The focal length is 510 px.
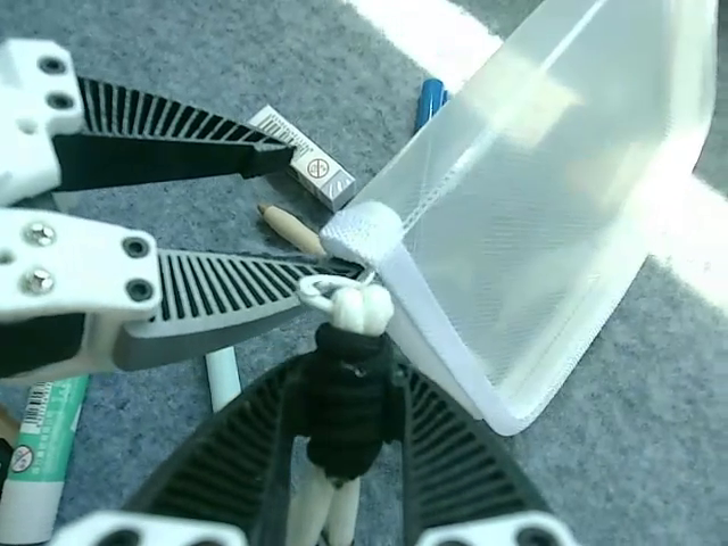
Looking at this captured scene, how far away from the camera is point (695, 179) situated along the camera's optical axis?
0.266 metres

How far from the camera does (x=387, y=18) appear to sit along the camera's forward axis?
0.953 feet

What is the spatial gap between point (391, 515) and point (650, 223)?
18.5 cm

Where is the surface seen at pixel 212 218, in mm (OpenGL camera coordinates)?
(-79, 26, -244)

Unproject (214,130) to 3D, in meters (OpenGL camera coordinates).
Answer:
(-0.048, 0.042, -0.151)

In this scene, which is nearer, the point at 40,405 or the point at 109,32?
the point at 40,405

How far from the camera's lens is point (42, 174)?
0.356ft

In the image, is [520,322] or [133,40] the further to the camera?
[133,40]

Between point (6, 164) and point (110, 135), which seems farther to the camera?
point (110, 135)

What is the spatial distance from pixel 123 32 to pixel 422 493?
0.295m

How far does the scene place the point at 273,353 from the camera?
8.85 inches

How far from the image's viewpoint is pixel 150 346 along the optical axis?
109 millimetres

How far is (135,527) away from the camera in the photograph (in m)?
0.070

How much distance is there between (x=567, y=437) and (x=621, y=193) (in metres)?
0.120

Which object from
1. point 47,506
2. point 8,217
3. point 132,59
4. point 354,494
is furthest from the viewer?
point 132,59

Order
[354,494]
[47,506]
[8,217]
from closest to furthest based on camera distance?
[8,217] → [354,494] → [47,506]

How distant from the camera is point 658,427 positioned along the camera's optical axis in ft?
0.731

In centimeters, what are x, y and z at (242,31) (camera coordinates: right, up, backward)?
(-7.4, 13.3, -28.3)

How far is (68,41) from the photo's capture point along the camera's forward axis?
275 mm

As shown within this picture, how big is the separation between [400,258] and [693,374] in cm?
17.2

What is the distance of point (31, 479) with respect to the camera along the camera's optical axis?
18.9 centimetres

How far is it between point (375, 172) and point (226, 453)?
0.188 meters

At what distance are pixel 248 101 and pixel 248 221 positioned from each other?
68mm
